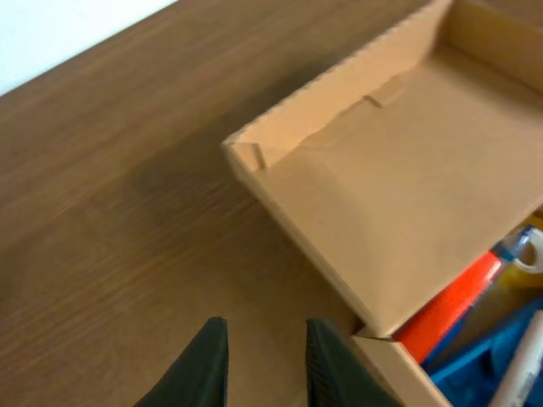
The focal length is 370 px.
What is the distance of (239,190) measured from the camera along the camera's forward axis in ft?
1.070

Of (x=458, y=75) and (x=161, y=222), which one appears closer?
(x=458, y=75)

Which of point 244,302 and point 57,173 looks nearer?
point 244,302

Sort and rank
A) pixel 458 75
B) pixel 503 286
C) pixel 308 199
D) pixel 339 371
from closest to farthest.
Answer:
pixel 339 371, pixel 308 199, pixel 458 75, pixel 503 286

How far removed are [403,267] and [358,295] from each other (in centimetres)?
3.1

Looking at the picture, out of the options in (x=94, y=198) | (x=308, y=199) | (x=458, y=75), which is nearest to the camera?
(x=308, y=199)

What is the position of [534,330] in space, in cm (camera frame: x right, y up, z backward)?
(17.8, -8.6, -24.7)

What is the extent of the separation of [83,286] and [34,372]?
0.073 meters

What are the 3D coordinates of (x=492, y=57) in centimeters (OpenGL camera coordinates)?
(15.7, 10.4, -25.9)

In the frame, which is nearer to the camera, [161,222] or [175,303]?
[175,303]

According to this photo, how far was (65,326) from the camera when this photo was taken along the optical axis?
0.968 ft

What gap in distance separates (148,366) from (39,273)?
0.126 m

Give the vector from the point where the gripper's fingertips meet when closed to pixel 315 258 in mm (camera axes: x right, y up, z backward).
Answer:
(27, 2, -121)

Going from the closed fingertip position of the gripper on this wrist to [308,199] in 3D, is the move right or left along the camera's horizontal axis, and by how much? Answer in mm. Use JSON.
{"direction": "right", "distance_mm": 25}

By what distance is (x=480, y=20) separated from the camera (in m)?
0.251

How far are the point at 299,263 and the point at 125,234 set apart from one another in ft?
0.499

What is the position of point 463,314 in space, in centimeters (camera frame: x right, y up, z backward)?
(13.6, -7.9, -25.9)

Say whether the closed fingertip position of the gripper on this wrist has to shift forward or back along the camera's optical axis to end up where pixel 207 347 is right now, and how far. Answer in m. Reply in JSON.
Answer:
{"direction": "back", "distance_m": 0.020}

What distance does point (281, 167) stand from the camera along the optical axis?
25.2 centimetres

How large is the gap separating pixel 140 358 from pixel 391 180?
0.231 m

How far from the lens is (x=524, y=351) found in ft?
0.797

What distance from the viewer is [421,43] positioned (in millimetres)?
267

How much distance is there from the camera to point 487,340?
0.851 ft

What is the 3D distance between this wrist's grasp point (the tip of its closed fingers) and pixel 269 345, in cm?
20.6

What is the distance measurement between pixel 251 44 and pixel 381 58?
167mm

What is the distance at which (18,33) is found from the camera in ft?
1.105

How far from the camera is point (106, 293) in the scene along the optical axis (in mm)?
302
